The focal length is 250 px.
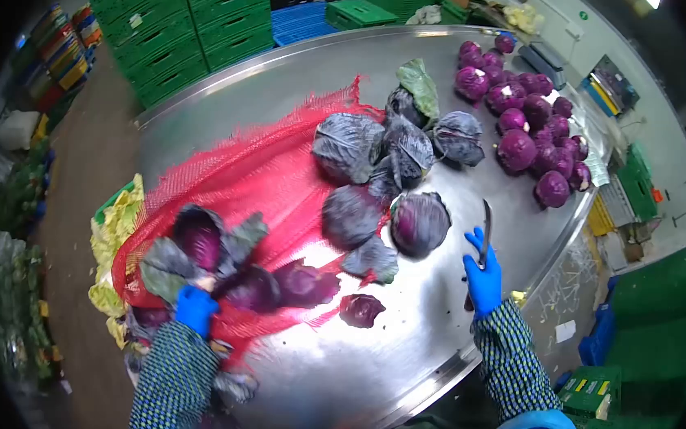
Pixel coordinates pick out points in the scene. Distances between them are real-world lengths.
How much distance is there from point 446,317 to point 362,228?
0.284 meters

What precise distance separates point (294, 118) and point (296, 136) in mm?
70

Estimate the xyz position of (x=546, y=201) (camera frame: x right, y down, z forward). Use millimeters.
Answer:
(637, -48, 596)

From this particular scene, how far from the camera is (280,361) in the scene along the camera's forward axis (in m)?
0.426

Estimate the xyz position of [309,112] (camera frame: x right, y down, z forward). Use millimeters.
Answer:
(-92, -278, 637)

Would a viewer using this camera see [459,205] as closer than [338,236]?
No

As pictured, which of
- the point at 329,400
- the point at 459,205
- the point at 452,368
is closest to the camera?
the point at 329,400

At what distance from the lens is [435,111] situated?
21.71 inches

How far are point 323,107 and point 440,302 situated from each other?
1.931 feet

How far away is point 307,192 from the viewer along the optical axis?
561 millimetres

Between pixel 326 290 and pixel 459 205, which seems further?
pixel 459 205

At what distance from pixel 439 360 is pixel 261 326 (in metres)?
0.384

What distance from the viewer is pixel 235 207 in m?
0.532

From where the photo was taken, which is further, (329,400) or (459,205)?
(459,205)

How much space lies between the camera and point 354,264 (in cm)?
49.7

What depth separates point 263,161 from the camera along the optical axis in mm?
570

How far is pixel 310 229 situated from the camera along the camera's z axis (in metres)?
0.521

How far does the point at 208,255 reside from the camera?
0.480 meters

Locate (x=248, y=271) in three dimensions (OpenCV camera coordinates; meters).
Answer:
(-0.179, 0.106, 0.439)

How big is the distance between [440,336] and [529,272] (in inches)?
13.03

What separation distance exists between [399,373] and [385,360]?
0.148 ft

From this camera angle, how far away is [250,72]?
733mm

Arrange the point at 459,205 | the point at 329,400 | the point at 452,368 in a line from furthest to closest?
the point at 459,205 > the point at 452,368 > the point at 329,400
